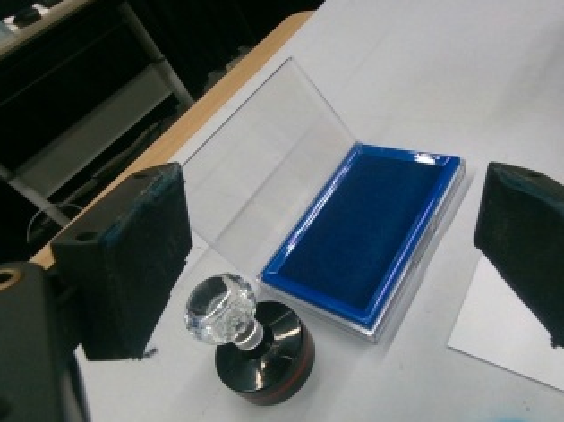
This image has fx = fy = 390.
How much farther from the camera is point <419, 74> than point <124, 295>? 287 millimeters
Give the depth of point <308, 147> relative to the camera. 289 millimeters
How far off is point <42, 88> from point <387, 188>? 1633 millimeters
